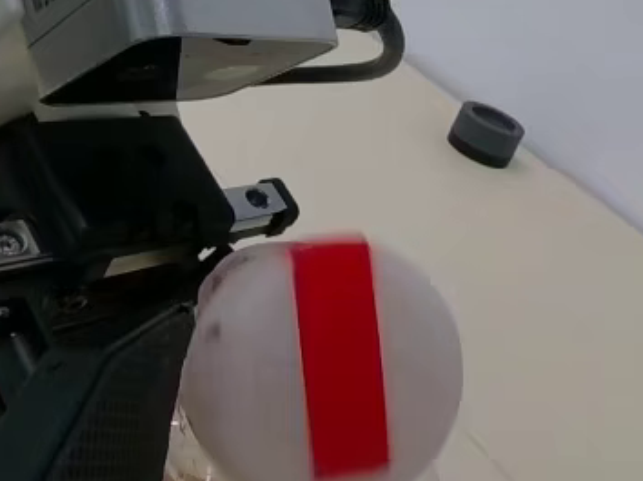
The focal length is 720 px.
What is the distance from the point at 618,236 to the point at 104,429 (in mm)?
583

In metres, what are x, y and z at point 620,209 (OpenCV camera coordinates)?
(0.296, -0.030, 0.692)

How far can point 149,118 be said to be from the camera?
0.516ft

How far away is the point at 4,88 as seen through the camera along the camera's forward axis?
5.27 inches

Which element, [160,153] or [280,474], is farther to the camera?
[160,153]

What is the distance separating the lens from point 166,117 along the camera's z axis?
0.161 m

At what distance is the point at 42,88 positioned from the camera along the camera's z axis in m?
0.121

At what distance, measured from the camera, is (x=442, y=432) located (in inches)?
4.62

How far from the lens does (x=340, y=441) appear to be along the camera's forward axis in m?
0.110

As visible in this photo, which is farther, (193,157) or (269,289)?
(193,157)

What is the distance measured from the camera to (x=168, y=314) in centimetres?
9.5

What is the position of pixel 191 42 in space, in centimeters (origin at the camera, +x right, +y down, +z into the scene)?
(-1.8, -2.7, 10.1)

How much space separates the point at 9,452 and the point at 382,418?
0.061m

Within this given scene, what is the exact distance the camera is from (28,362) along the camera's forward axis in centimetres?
13.6

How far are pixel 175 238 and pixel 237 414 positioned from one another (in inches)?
1.83

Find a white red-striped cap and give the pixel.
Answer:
[320, 374]

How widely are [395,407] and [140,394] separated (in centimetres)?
4.4
